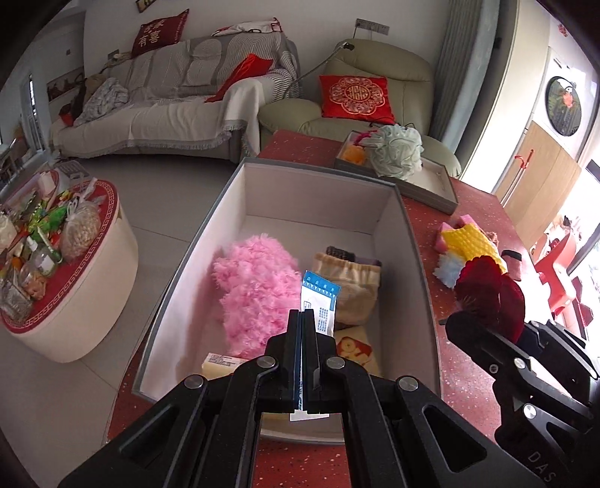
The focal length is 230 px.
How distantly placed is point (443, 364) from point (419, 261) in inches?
5.82

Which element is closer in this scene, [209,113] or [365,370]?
[365,370]

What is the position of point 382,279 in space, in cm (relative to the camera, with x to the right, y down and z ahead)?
(10.1, 2.8, 27.3)

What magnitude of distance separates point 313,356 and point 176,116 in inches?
57.27

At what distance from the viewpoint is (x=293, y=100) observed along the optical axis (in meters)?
0.989

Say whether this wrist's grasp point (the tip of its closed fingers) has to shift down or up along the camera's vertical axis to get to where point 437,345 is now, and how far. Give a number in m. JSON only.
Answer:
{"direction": "down", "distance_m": 0.031}

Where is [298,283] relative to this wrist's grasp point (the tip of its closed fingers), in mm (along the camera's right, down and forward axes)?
(-2, -12, 63)

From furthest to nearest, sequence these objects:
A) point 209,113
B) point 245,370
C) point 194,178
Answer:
1. point 194,178
2. point 209,113
3. point 245,370

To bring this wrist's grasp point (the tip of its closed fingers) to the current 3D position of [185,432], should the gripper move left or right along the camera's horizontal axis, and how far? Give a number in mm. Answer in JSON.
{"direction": "left", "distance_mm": 31}

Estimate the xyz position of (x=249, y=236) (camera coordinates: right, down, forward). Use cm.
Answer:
(-7.1, -2.7, 31.2)

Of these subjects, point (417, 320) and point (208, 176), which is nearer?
point (417, 320)

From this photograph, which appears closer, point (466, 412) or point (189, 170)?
point (466, 412)

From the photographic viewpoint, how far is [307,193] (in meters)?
0.298

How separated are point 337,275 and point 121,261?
2.616 feet

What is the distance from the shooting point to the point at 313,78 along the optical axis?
52.16 inches

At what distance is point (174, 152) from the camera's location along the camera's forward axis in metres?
1.185

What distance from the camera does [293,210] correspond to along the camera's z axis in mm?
323

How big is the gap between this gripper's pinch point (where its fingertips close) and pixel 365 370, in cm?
6.2

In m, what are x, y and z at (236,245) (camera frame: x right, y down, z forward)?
(-0.066, -0.011, 0.227)

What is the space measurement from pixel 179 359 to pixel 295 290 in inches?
4.61

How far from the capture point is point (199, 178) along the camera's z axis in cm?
124.8

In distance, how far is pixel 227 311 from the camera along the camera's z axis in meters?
0.180

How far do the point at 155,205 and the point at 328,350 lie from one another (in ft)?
4.358

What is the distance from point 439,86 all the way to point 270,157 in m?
1.458

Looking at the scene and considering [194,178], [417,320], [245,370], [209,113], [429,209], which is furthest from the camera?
[194,178]

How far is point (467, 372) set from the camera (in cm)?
21.4

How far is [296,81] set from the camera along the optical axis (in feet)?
4.194
